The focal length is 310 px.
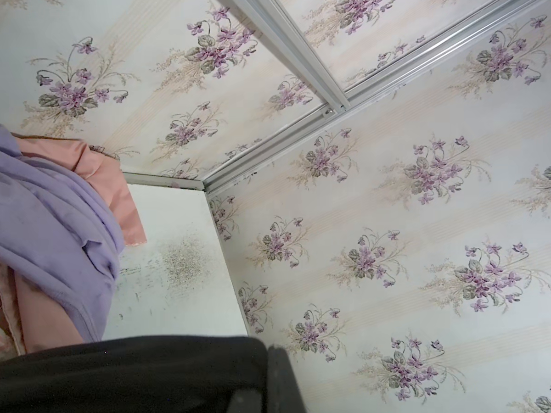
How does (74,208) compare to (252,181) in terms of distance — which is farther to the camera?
(252,181)

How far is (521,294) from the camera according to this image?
0.586 m

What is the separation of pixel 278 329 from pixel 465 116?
607 millimetres

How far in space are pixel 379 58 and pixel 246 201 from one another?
0.439 metres

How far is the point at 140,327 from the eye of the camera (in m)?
0.491

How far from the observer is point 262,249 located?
800 mm

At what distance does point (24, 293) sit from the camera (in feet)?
0.983

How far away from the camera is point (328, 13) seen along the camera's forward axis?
451mm

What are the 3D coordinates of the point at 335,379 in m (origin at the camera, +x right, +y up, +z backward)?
(0.134, -0.364, -0.726)

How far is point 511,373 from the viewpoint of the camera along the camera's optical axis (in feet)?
1.949

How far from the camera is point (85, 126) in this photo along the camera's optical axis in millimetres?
458

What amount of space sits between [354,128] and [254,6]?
0.438 metres

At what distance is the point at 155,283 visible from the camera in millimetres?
545

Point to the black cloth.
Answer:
(71,393)

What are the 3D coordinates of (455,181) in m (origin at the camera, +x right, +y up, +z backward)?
(0.357, 0.048, -0.624)

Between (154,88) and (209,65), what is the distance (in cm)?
8.8

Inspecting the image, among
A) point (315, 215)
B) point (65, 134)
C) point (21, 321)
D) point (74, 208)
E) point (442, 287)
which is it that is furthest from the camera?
point (315, 215)
